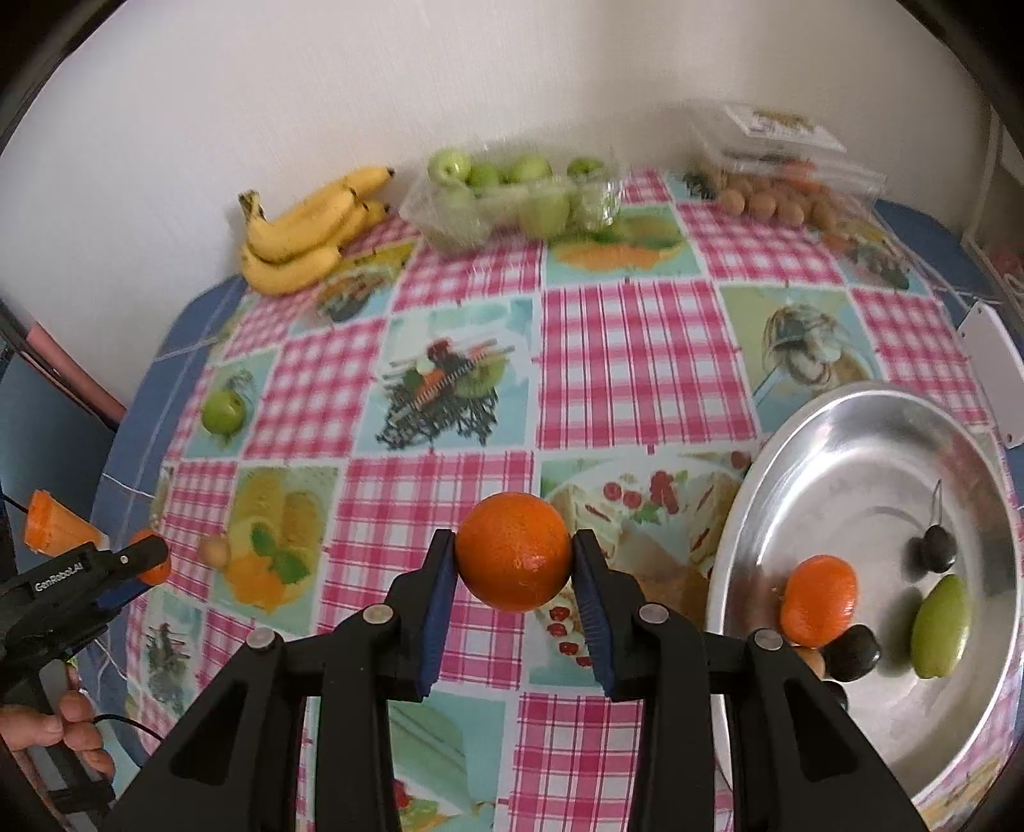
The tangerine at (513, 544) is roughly 34 millimetres across.
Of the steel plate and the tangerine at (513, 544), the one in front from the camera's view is the tangerine.
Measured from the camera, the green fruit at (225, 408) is 274 millimetres away.
